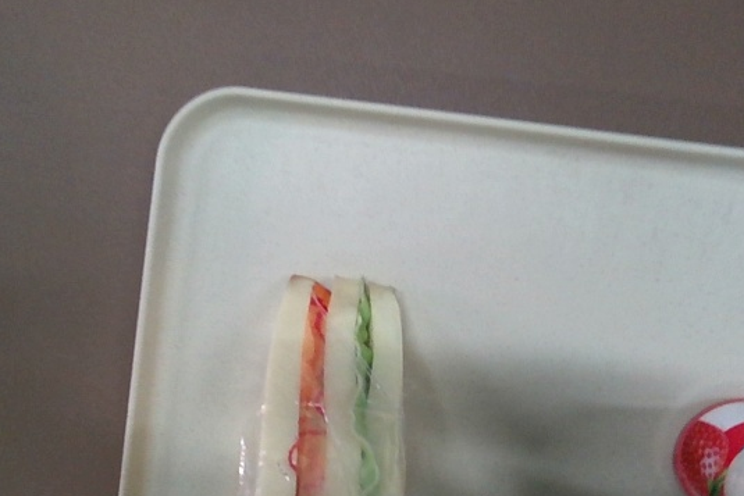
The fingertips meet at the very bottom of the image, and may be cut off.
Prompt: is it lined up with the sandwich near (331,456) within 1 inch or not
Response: Yes

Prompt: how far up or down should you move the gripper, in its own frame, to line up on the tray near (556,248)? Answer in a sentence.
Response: For the arm to point straight at the tray near (556,248), its up/down shift in the tool frame is 2.7 inches up.

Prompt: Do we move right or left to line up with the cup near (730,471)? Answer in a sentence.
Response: From the hand's current position, the cup near (730,471) is to the right.

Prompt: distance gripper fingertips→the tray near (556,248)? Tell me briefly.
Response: Distance from the fingertips to the tray near (556,248): 5.4 inches.

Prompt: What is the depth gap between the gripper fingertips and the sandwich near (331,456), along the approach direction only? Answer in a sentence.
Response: The axial distance from the jaws to the sandwich near (331,456) is 0.5 inches.

